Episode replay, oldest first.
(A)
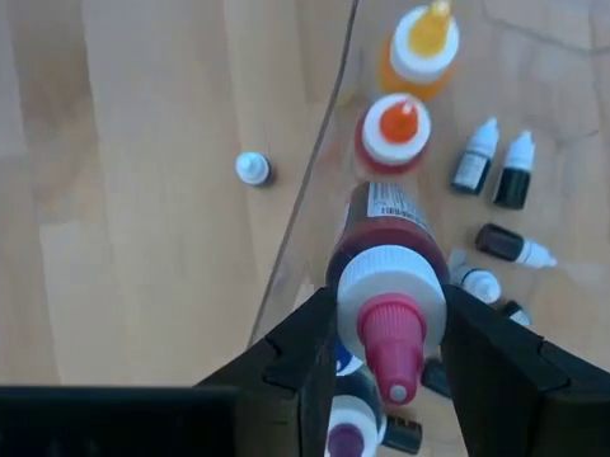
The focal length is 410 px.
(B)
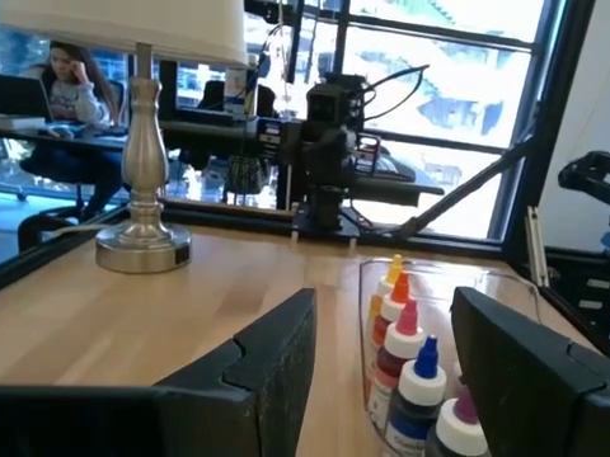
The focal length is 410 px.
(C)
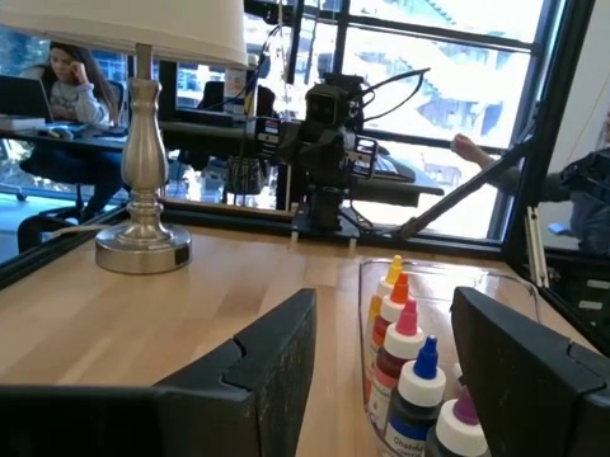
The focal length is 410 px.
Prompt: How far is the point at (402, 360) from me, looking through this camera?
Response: 28.2 centimetres

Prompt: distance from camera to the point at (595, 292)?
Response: 75.8 centimetres

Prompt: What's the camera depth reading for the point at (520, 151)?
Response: 71.6 centimetres

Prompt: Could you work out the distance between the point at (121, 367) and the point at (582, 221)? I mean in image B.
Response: 293.5 centimetres

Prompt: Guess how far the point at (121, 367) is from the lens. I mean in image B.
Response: 38.3 centimetres

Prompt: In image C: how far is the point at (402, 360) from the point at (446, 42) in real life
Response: 371.8 centimetres

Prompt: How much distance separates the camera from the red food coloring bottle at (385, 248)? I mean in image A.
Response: 10.4 centimetres

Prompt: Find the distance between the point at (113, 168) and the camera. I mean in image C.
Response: 239.6 centimetres

